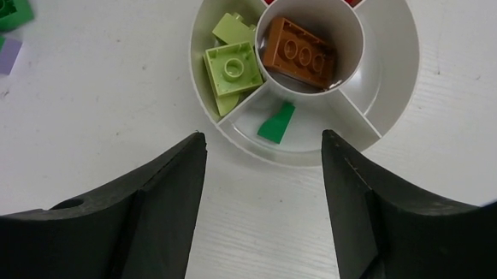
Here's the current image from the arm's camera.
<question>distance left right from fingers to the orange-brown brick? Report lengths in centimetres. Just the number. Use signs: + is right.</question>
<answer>1.9</answer>
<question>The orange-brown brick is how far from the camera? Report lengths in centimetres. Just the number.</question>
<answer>22.4</answer>
